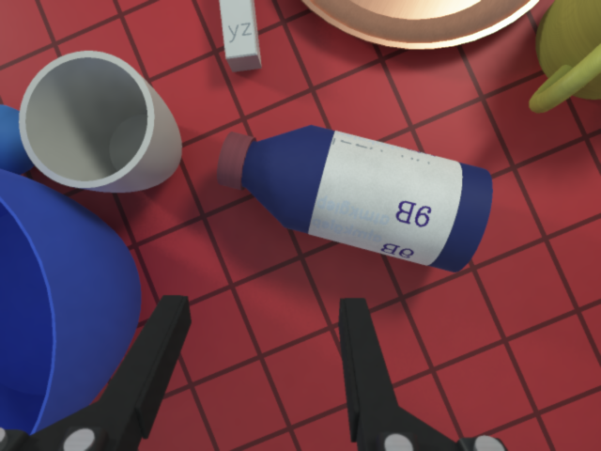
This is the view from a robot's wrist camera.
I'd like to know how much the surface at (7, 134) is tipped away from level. 49 degrees.
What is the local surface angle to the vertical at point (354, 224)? 50 degrees.
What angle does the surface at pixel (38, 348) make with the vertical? 90 degrees.
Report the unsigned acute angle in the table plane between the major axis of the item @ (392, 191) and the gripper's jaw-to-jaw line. 14 degrees.
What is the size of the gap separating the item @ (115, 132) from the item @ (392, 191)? 2.6 cm.
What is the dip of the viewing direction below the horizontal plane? 87 degrees.
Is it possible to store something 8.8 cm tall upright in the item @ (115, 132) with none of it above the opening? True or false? False.
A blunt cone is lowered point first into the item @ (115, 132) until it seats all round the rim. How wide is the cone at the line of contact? 5.8 cm.
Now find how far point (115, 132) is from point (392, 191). 17.3 cm.
